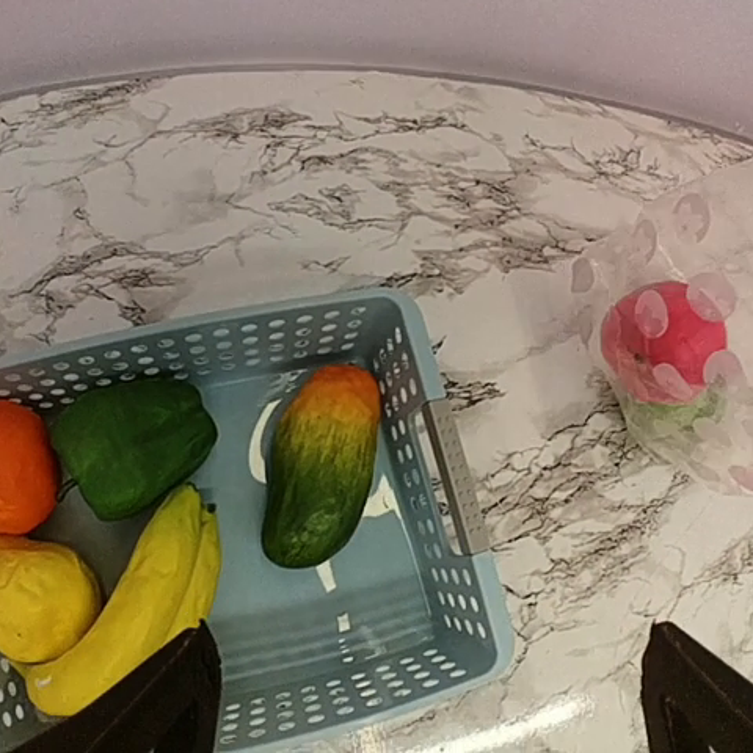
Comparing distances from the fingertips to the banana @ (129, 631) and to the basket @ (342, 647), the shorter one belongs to the banana.
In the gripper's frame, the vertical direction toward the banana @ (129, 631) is down.
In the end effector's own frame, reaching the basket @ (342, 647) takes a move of 5.0 cm left, 17.6 cm down and 13.6 cm forward.
